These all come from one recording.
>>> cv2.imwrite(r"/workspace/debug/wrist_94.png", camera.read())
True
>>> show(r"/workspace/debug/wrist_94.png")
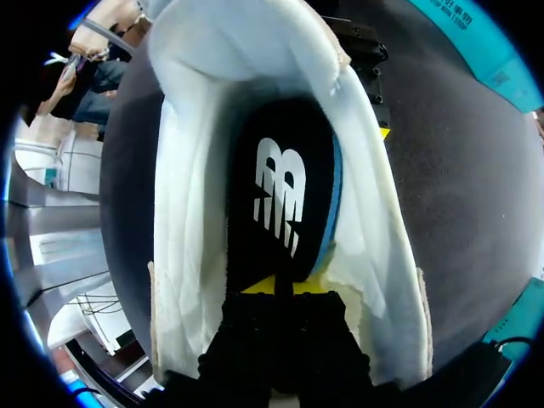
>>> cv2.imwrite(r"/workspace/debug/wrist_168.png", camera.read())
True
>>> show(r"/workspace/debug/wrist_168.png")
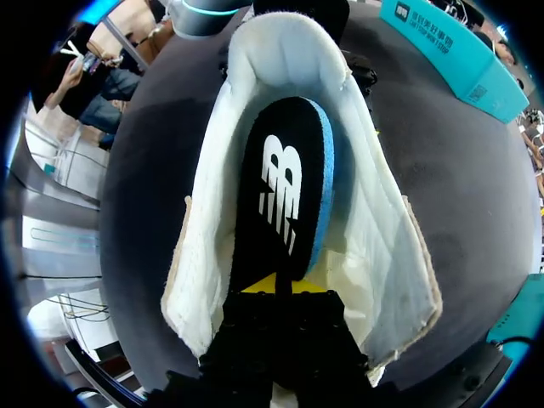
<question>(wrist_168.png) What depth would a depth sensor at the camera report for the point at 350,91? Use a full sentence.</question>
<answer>From the lens, the point at 350,91 is about 0.062 meters away.</answer>
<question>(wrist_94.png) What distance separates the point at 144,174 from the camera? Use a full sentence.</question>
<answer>In camera coordinates, the point at 144,174 has a depth of 0.157 meters.</answer>
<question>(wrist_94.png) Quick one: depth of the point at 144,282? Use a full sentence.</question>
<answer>The z-distance from the camera to the point at 144,282 is 0.163 meters.</answer>
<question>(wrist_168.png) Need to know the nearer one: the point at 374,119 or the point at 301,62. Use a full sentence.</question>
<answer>Between the point at 374,119 and the point at 301,62, the one closer to the camera is the point at 301,62.</answer>
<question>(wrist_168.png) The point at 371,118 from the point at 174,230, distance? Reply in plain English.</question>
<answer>Straight-line distance, the point at 371,118 to the point at 174,230: 0.238 meters.</answer>
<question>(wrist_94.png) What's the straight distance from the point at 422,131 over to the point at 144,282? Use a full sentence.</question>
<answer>The distance from the point at 422,131 to the point at 144,282 is 0.344 meters.</answer>
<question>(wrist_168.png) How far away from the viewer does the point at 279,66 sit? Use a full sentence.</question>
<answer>The point at 279,66 lies at roughly 0.067 meters from the camera.</answer>
